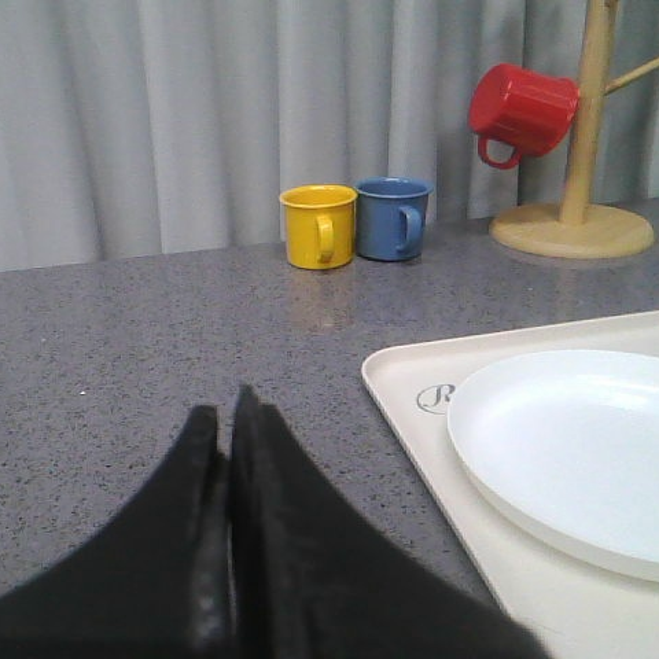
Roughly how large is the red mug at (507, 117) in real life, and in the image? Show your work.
Real size ≈ 9.2 cm
Edge pixels: (469, 107), (565, 132)
Apparent size = sqrt((565 - 469)^2 + (132 - 107)^2) = 99 px
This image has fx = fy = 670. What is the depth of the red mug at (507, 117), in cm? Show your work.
Depth = focal length * real size / apparent size = 670 * 9.2 / 99 = 62.3 cm
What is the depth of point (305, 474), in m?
0.093
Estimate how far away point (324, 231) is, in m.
0.642
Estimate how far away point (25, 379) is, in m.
0.507
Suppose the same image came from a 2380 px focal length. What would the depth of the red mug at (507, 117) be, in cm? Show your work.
Depth = focal length * real size / apparent size = 2380 * 9.2 / 99 = 221.2 cm
